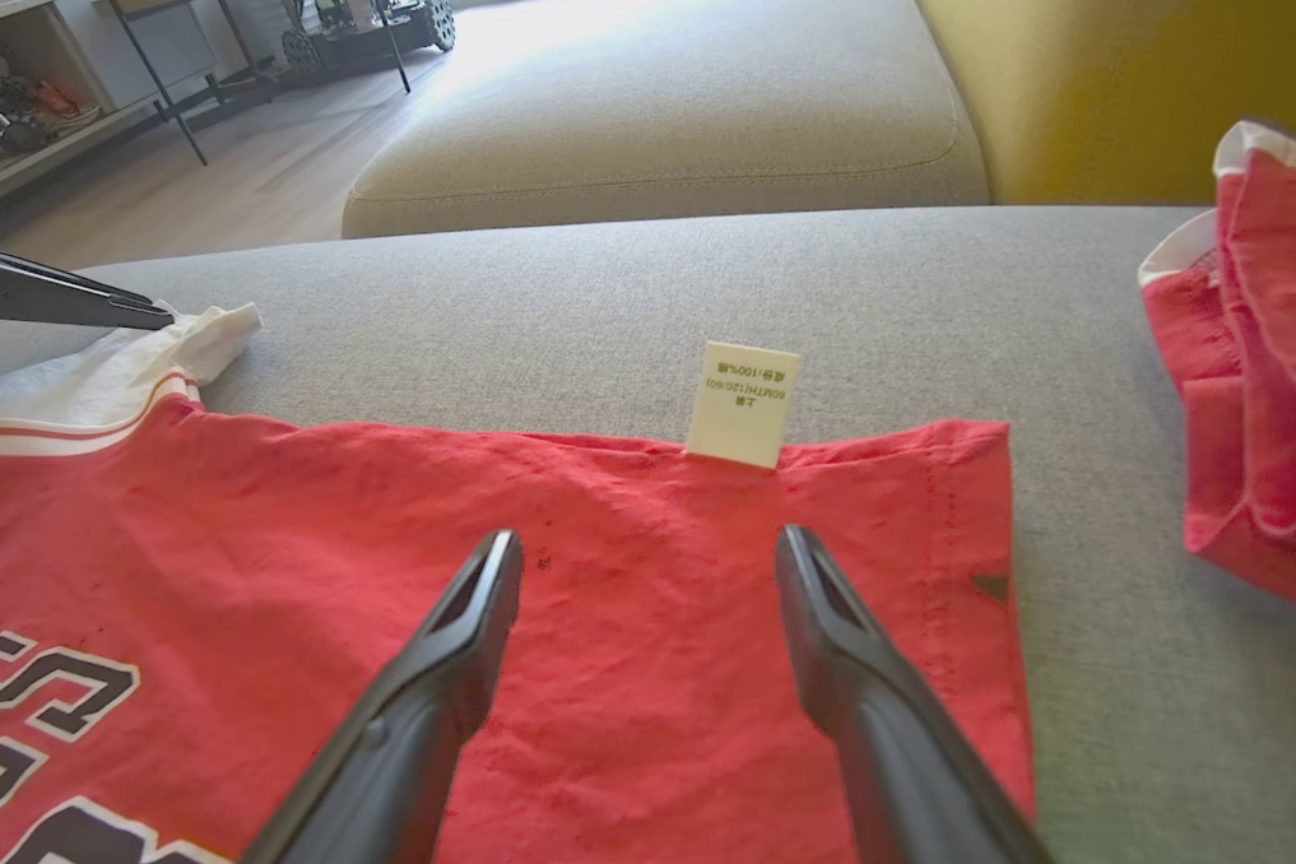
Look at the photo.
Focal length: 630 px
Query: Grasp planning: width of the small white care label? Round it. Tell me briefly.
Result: About 1 inch, judging by the image.
